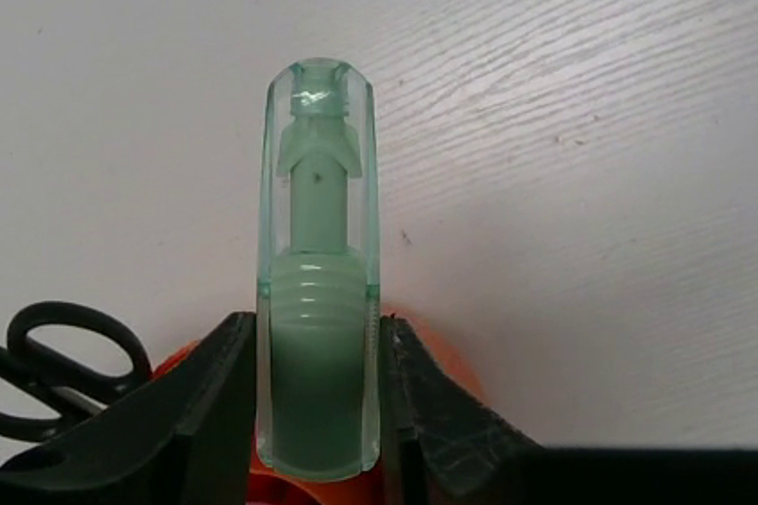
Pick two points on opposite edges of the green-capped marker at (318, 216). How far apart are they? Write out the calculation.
Actual size ≈ 8.4 cm
Edge pixels: (318, 59), (318, 480)
Size in pixels = 480 - 59 = 421 px
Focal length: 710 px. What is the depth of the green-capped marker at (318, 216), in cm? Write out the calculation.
Depth = focal length × actual size / size in pixels = 710 × 8.4 / 421 = 14.2 cm
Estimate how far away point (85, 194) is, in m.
0.365
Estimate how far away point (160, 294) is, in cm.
36.0
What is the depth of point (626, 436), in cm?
30.9
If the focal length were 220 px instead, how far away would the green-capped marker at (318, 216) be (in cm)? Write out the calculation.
Depth = focal length × actual size / size in pixels = 220 × 8.4 / 421 = 4.4 cm
